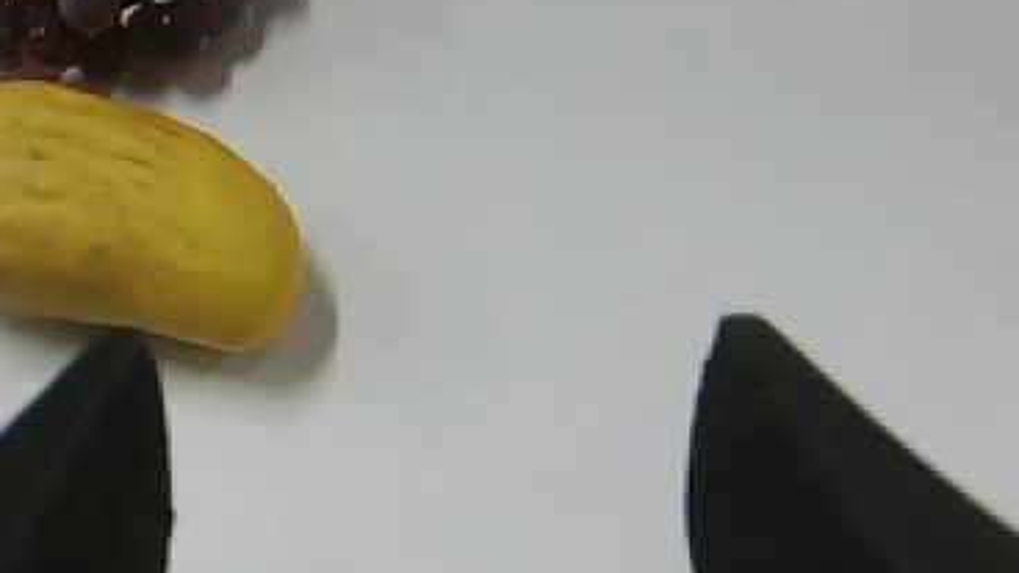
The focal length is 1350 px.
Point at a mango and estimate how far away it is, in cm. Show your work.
Pixel: (95, 214)
Opposite edges: (85, 323), (124, 99)
Apparent span = sqrt((124 - 85)^2 + (323 - 99)^2) = 227 px
Real span: about 5.9 cm
Distance from the camera = focal length * real span / apparent span = 1350 * 5.9 / 227 = 35.1 cm
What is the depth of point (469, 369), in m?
0.36
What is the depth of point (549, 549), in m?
0.34
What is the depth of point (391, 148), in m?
0.41
